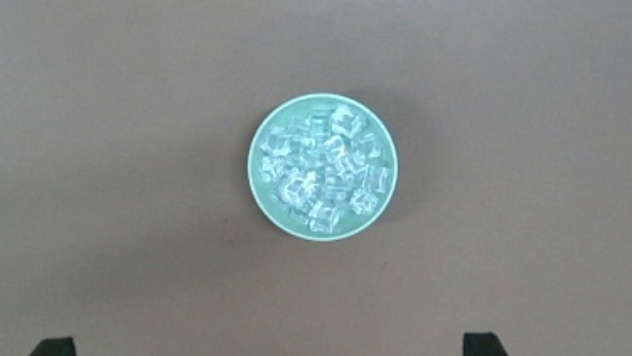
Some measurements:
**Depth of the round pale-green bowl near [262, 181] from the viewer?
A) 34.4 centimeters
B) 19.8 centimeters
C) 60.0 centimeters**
C

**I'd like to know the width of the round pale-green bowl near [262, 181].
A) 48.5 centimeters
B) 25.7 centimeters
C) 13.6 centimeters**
C

